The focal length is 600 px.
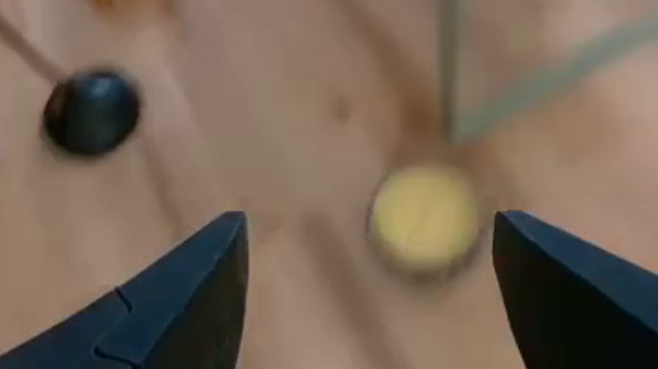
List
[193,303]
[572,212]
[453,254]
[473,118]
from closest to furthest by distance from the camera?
1. [193,303]
2. [453,254]
3. [572,212]
4. [473,118]

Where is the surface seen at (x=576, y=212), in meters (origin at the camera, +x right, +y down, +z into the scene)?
(0.134, 0.015, 0.327)

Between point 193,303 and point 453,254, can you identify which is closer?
point 193,303

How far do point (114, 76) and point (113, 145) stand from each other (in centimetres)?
5.1

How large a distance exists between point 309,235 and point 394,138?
0.254ft

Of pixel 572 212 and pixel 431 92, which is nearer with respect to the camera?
pixel 572 212

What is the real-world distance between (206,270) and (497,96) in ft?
1.017

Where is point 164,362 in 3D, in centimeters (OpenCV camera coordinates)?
(-1.8, 1.9, 6.6)

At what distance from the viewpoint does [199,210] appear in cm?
36.2

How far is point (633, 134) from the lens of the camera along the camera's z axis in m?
0.339

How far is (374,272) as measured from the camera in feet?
1.089

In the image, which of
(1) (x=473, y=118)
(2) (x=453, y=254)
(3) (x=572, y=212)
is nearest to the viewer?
(2) (x=453, y=254)

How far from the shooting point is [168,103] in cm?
39.5

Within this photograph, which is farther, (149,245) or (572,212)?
(149,245)

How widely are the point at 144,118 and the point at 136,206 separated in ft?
0.204

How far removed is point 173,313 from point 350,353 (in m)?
0.261

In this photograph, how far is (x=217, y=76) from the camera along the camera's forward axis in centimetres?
39.7

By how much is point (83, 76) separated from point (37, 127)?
0.153 ft

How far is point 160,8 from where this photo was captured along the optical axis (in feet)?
1.404

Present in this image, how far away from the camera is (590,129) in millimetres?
343

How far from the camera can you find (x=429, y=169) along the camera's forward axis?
317 millimetres

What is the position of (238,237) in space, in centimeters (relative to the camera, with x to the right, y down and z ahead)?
(-1.4, 0.8, 9.6)

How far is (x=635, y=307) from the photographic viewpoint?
0.070 metres
